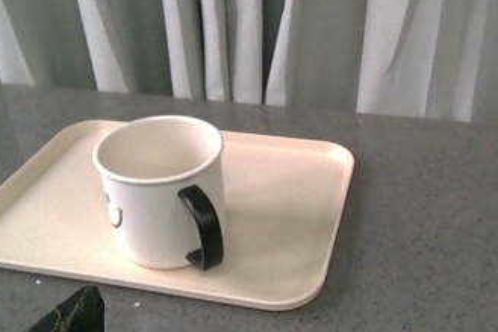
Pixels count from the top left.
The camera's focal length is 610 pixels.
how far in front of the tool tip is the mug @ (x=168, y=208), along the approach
269 mm

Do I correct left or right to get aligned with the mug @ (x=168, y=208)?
left

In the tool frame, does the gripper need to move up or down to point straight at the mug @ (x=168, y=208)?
down

